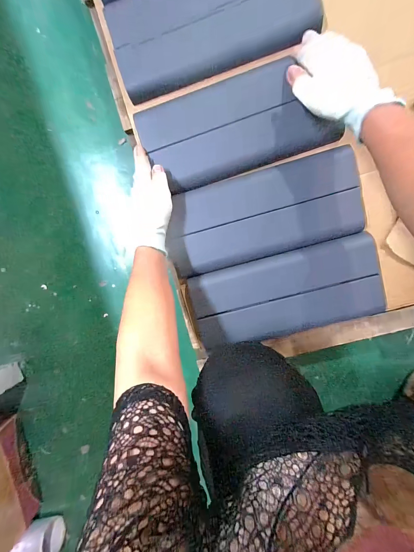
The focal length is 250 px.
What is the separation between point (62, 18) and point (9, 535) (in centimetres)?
116.0

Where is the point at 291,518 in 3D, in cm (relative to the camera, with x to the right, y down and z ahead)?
(5.8, 16.7, 17.0)

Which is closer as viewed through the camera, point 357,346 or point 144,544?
point 144,544

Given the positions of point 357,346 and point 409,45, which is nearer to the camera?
point 409,45

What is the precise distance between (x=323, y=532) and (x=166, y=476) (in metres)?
0.110

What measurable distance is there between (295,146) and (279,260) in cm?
19.6

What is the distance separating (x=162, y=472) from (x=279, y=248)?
356mm

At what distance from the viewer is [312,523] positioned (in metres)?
0.167

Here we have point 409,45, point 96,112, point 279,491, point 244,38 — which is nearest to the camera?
point 279,491

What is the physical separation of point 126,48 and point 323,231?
17.11 inches

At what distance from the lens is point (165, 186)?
0.394 meters

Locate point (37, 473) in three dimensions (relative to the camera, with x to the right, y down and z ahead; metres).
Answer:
(-0.460, 0.537, 0.670)

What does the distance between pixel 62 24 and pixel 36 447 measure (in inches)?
40.35

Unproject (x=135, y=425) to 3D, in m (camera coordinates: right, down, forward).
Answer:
(-0.063, 0.133, 0.220)

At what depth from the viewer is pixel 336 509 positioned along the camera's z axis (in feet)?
0.560

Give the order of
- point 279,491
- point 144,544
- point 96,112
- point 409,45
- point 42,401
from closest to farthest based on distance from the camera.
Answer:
point 144,544
point 279,491
point 409,45
point 96,112
point 42,401

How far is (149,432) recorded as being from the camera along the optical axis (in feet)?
0.703

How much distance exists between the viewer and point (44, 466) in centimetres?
67.4

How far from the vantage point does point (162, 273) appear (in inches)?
14.49

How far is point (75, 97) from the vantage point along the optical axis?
552 millimetres

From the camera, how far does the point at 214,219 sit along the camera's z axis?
42.8 centimetres

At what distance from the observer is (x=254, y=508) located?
0.170 metres

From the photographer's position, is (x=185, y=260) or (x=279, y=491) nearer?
(x=279, y=491)
